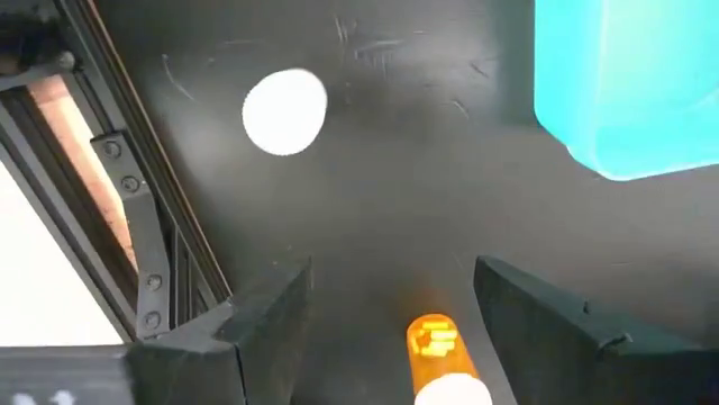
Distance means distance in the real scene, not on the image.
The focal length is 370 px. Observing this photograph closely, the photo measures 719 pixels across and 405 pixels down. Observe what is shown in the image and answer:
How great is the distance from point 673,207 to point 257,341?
31.1 cm

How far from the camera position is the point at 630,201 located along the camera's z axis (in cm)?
25.7

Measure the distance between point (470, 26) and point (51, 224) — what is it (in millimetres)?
302

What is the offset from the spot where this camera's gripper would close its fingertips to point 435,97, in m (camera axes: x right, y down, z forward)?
(0.035, -0.086, 0.116)

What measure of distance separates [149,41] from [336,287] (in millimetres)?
205

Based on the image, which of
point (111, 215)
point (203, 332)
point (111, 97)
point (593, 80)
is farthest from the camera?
point (111, 215)

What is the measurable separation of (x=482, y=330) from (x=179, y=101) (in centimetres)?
28.5

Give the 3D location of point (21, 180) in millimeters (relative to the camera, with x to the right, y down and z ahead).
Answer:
(-217, -16, 230)

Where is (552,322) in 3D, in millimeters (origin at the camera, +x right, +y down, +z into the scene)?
(36, 22, 69)

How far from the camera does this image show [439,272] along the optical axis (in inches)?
11.05

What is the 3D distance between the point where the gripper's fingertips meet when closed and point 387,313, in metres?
0.199

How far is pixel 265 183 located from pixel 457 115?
0.444 ft

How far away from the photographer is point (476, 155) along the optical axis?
241 mm

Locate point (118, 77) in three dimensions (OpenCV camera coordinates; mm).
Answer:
(-139, -73, 205)

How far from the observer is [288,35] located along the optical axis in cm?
21.3

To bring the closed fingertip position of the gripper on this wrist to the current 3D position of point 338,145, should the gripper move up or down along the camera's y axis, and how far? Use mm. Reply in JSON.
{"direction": "up", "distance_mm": 59}

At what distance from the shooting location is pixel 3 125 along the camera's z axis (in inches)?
8.10

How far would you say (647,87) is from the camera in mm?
224

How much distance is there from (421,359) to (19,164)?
29.4cm

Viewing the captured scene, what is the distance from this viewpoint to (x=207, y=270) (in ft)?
0.869

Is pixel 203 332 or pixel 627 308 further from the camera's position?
pixel 627 308

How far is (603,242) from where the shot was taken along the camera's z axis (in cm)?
27.0

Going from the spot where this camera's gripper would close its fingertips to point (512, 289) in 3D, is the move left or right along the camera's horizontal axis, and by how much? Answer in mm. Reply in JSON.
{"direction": "right", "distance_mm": 24}

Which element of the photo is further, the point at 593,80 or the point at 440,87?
the point at 440,87

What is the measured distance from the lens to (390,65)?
0.219 meters

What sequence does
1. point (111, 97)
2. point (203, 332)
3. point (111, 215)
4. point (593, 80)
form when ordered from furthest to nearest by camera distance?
point (111, 215) > point (111, 97) > point (593, 80) > point (203, 332)

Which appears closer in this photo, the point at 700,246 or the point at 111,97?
the point at 111,97
